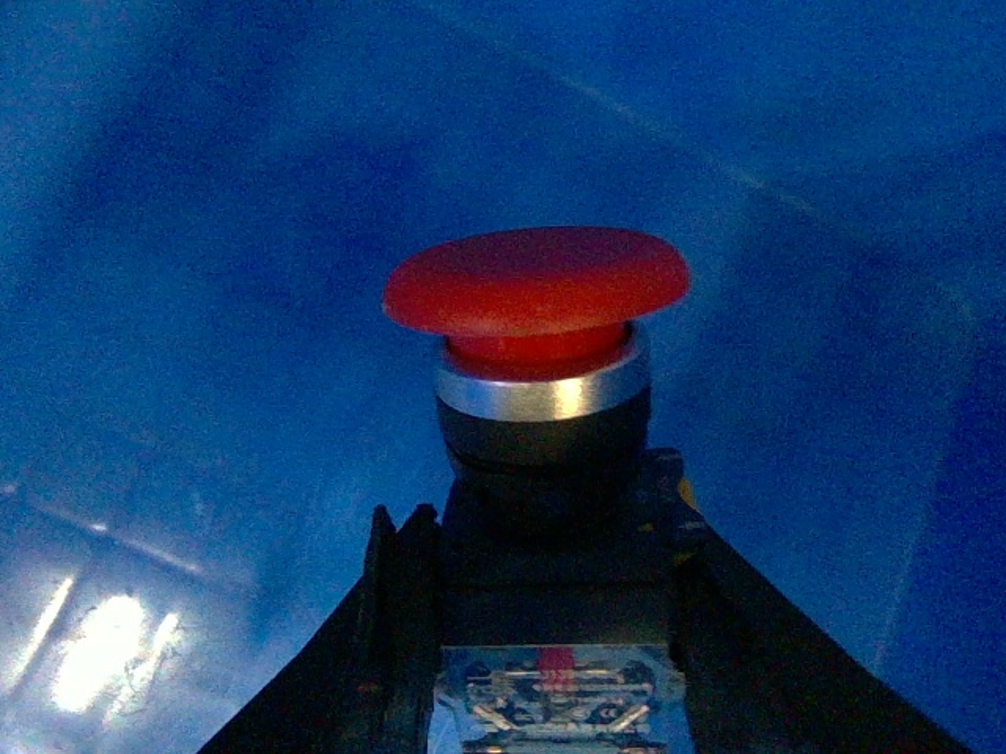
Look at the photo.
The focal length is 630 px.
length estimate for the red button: 3.7 cm.
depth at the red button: 6.9 cm.
